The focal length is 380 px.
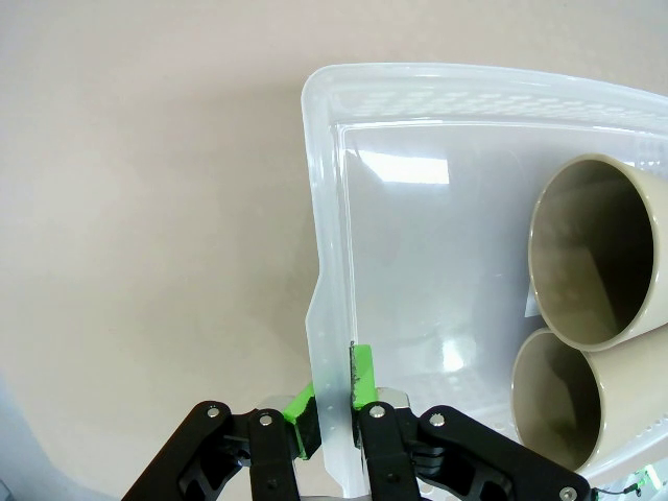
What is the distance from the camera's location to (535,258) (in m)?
0.17

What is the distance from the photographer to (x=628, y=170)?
112 millimetres

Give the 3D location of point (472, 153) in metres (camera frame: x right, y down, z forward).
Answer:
(0.070, -0.052, 0.179)

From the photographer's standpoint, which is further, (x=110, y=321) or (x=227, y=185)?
(x=110, y=321)

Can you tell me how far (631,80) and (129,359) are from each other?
399 millimetres

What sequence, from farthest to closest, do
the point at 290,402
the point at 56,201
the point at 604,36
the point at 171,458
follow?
the point at 56,201, the point at 604,36, the point at 290,402, the point at 171,458

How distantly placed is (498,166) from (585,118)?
58mm

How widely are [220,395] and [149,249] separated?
0.12 meters

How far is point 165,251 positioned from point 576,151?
0.819 feet

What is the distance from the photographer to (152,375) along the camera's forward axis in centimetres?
25.3

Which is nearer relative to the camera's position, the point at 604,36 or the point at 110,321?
the point at 604,36

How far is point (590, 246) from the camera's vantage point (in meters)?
0.17

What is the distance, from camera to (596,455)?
0.417ft

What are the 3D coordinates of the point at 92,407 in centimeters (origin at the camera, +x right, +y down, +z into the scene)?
(-21.8, 13.7, 27.4)

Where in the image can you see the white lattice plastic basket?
(321, 188)

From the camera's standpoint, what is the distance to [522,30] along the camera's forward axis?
165 millimetres

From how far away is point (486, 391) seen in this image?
9.08 inches

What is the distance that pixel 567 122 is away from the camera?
0.17 m
